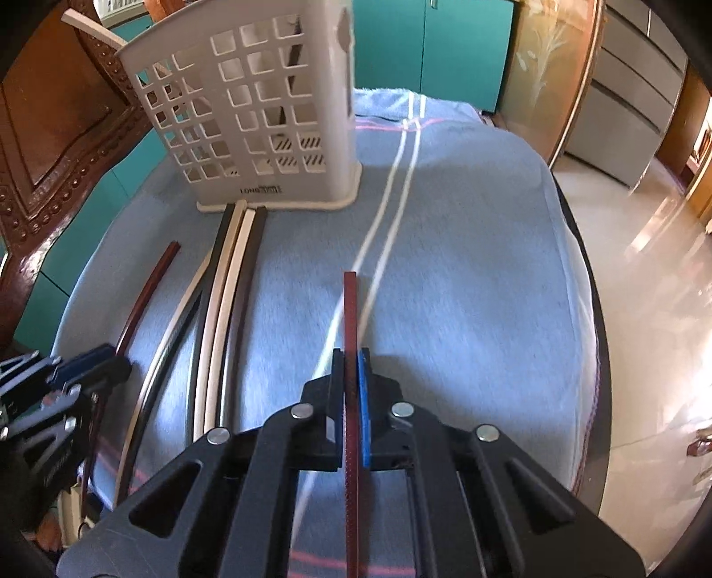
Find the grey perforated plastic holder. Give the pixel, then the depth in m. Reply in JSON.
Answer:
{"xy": [267, 111], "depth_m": 0.126}

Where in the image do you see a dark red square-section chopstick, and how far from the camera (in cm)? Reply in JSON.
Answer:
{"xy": [350, 311], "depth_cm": 13.9}

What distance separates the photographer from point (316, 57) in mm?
94

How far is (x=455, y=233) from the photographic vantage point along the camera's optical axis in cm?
15.9

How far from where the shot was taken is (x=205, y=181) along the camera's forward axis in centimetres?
17.2

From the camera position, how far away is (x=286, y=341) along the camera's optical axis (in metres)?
0.136

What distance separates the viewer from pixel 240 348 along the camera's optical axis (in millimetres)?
134

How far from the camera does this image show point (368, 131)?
0.233 metres

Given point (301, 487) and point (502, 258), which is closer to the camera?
point (301, 487)

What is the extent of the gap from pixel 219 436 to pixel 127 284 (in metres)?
0.174

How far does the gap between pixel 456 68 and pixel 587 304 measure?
4.821 ft

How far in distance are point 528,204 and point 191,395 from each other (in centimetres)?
24.6

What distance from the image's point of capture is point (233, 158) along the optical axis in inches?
5.99

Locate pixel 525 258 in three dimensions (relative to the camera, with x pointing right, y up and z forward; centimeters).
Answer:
(10.7, 1.9, 14.5)

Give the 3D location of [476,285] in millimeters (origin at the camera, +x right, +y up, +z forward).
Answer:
(69, 2, 141)

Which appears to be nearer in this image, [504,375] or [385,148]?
[504,375]

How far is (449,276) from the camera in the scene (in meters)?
0.146

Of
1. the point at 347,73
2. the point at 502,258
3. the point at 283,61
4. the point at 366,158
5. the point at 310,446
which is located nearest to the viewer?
the point at 310,446

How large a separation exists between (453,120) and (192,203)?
247mm
